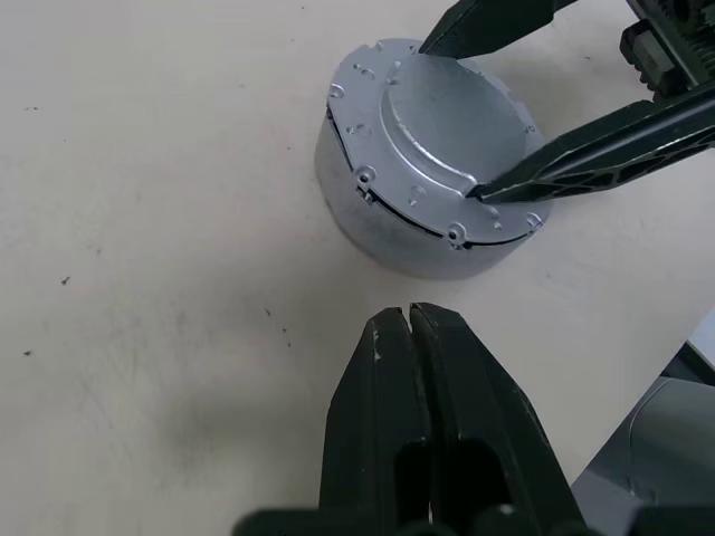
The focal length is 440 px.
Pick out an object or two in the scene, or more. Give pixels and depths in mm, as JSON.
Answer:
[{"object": "motor housing", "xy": [385, 218], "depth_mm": 145}]

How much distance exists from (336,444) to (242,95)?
16.5cm

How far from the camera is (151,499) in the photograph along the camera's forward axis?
0.12 meters

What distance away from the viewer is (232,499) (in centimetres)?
12.1

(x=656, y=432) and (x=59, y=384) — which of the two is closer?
(x=59, y=384)

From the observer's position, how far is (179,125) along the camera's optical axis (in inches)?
6.78

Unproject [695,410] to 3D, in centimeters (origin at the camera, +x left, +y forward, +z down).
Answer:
(-24.3, 31.6, 10.1)

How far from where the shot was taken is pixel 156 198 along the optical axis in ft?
0.52

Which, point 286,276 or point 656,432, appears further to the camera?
point 656,432

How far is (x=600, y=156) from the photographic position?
0.13 metres

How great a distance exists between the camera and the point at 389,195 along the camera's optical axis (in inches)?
5.56

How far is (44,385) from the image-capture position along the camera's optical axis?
121mm

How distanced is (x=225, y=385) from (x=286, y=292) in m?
0.04

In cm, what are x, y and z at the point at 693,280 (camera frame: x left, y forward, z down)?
(-16.7, 21.8, 0.5)

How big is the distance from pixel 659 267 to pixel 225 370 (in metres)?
0.21

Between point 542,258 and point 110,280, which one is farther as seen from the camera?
point 542,258

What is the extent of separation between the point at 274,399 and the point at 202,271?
1.95 inches

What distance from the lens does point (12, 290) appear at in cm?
13.0
